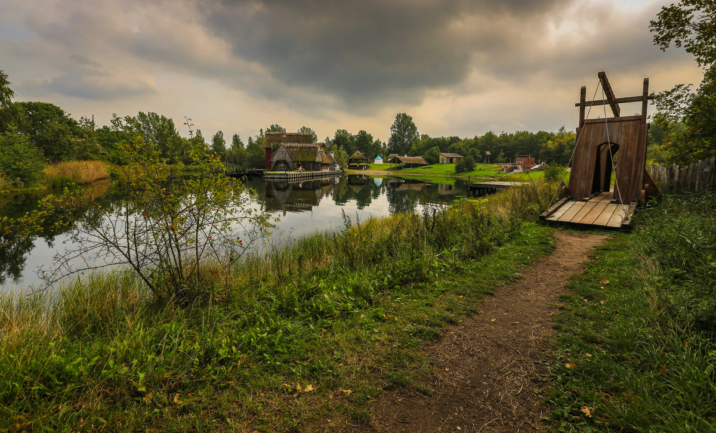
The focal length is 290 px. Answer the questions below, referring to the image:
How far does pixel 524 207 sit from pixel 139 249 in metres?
13.5

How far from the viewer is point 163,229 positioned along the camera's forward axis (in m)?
4.71

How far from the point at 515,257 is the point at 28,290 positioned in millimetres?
10797

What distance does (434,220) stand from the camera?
7.92m

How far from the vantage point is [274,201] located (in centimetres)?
2389

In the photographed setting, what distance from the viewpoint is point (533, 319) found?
4.19 meters

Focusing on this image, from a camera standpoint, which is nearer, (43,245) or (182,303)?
(182,303)

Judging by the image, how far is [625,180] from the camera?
11023 millimetres

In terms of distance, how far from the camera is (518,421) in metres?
2.55

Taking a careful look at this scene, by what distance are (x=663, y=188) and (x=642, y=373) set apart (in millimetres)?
15895

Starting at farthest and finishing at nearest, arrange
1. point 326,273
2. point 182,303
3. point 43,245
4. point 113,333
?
point 43,245, point 326,273, point 182,303, point 113,333

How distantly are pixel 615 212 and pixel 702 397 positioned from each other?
9.86 meters

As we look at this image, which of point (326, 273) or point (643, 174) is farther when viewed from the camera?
point (643, 174)

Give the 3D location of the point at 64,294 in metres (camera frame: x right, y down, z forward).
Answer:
(-4.90, 1.31, 4.91)

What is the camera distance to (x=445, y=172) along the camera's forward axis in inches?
2589

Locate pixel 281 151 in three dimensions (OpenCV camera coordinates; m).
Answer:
(-14.68, -12.39, 56.25)

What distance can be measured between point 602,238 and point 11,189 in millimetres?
31559

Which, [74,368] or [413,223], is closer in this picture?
[74,368]

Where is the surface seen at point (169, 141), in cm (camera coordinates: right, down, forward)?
(-283, -113, 441)

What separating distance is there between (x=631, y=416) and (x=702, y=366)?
3.00 ft

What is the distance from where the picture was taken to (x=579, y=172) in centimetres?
1191

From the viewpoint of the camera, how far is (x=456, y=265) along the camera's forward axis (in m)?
6.22

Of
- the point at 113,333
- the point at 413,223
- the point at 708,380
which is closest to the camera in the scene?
the point at 708,380
